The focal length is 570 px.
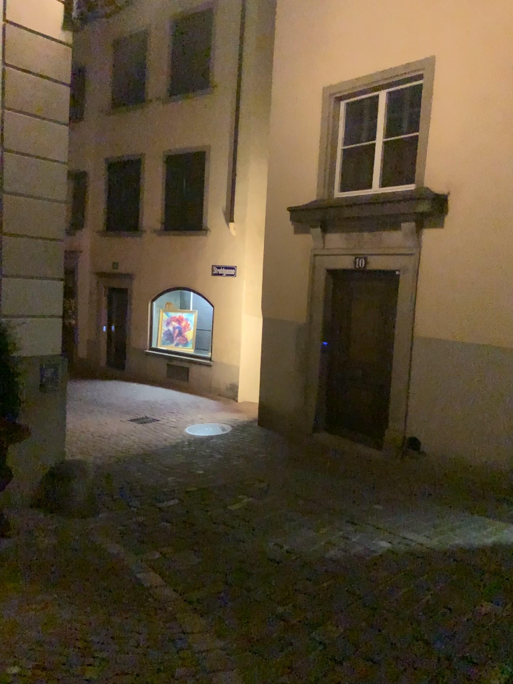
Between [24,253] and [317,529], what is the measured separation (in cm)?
319

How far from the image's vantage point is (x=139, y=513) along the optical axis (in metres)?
4.75

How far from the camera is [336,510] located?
4.99m

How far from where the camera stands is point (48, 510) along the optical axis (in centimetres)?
462

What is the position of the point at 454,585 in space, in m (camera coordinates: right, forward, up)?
(1.27, 3.64, -1.61)

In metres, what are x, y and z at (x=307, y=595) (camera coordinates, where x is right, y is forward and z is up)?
(0.31, 3.45, -1.58)

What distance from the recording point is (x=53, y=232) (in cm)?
462

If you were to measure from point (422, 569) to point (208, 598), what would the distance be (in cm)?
149

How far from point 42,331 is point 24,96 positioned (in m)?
1.85

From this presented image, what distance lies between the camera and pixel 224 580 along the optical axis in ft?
11.9

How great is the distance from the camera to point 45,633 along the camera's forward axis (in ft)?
9.21

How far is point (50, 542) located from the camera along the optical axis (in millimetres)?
3961

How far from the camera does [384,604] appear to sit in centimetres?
337

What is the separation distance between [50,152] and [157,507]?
3.08 meters

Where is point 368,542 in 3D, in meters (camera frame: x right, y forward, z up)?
(0.86, 4.30, -1.57)

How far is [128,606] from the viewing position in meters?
3.19
